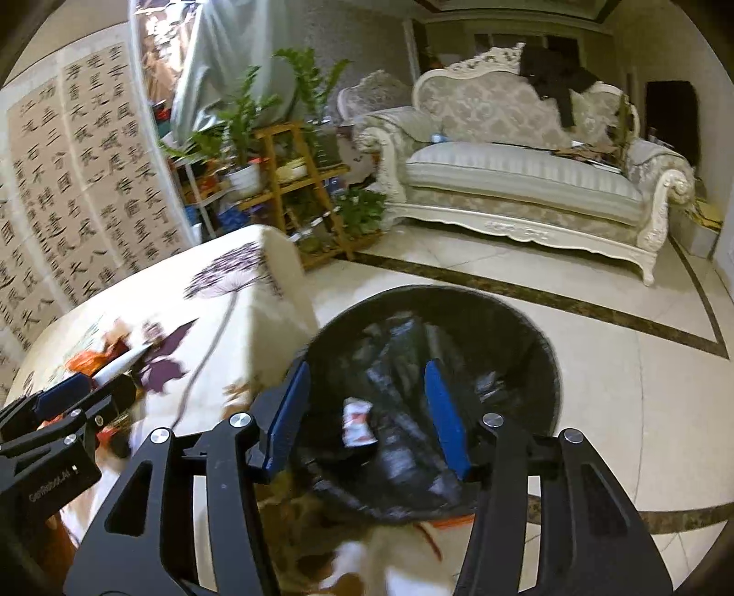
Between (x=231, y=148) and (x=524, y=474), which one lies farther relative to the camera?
(x=231, y=148)

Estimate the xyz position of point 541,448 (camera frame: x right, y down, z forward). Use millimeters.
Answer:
(50, 44, 61)

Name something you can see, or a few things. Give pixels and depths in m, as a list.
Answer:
- bin [542, 349]: 0.249 m
- wrapper [358, 422]: 0.298 m

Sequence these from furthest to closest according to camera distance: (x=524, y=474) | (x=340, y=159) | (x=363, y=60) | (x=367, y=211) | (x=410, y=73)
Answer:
(x=410, y=73) > (x=363, y=60) > (x=367, y=211) > (x=340, y=159) > (x=524, y=474)

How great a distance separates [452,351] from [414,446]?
0.149m

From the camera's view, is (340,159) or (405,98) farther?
(405,98)

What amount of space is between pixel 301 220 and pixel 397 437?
4.331 ft

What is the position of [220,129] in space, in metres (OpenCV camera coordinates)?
(-0.716, -0.802, 1.058)

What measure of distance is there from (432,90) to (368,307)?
200.8 cm

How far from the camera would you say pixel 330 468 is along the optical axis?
21.4cm

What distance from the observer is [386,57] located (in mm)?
2954

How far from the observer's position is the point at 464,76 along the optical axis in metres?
1.458

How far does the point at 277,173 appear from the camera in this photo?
1115mm

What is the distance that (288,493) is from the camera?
0.173 meters

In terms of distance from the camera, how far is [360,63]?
8.633 feet

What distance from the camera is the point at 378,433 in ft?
0.934

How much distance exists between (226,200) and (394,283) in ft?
3.260

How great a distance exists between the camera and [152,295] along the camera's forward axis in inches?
13.16
